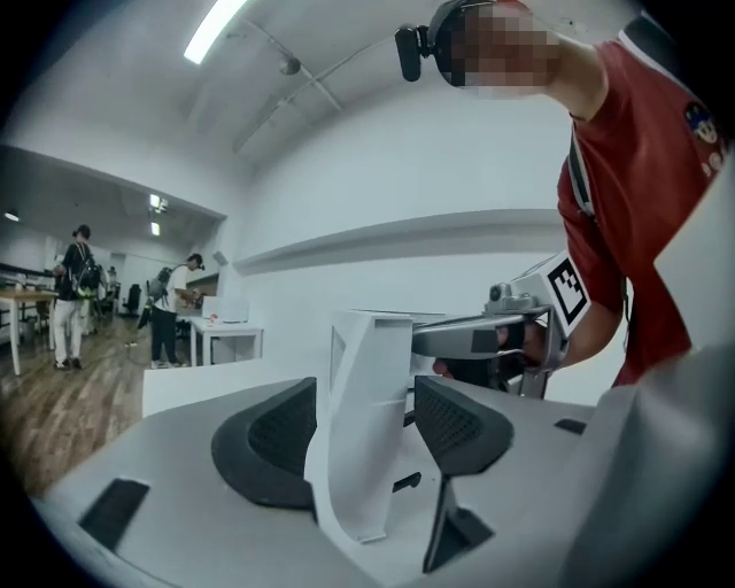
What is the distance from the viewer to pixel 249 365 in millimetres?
909

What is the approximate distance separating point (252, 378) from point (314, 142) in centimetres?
204.0

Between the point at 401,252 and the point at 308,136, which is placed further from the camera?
the point at 308,136

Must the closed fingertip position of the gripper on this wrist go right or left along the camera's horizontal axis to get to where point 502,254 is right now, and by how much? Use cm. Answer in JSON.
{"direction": "right", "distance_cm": 65.8}

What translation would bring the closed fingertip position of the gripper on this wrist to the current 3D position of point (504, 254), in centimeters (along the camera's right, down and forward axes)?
(66.8, -25.0, 62.1)

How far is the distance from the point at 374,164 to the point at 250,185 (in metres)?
2.13

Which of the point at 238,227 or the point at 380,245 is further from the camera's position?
the point at 238,227

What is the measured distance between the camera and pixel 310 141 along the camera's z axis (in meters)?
1.40

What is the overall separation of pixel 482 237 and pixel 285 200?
1602mm

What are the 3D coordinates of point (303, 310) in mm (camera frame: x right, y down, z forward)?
(-518, 135, 1314)

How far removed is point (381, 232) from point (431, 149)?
57.8cm

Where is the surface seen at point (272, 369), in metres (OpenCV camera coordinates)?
(-0.600, 0.471, 0.947)

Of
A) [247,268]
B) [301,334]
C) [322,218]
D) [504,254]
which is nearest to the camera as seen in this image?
[504,254]

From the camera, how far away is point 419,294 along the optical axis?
919mm

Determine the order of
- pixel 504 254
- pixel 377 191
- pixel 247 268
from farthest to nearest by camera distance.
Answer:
1. pixel 247 268
2. pixel 377 191
3. pixel 504 254

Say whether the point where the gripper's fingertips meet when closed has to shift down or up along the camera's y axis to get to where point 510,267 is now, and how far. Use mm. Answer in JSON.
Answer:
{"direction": "up", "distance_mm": 184}

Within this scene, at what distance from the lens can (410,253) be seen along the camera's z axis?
0.96 metres

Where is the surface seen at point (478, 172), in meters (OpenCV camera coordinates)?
(0.535, -0.595, 0.670)

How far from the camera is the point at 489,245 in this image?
0.77 m

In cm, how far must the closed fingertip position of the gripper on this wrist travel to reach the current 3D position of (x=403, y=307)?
86.4

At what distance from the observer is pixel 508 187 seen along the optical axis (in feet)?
1.97

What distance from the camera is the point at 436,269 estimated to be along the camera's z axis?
34.96 inches

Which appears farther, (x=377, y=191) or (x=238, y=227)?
(x=238, y=227)

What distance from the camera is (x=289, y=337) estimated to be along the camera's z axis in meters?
1.36

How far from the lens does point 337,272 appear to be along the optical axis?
1.20 meters

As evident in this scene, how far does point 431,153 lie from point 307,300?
4.255 feet

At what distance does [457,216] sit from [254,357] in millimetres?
2043
